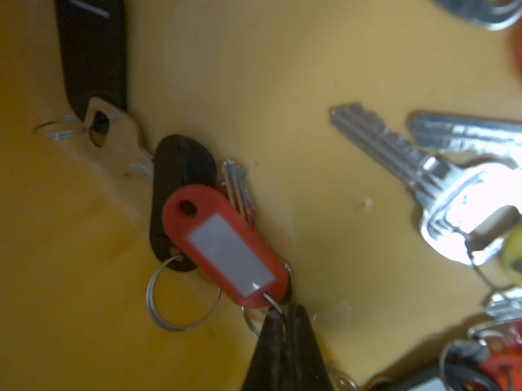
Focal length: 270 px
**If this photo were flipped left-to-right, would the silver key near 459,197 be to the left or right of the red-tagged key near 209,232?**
left

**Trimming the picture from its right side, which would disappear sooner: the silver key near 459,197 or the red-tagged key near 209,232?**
the silver key

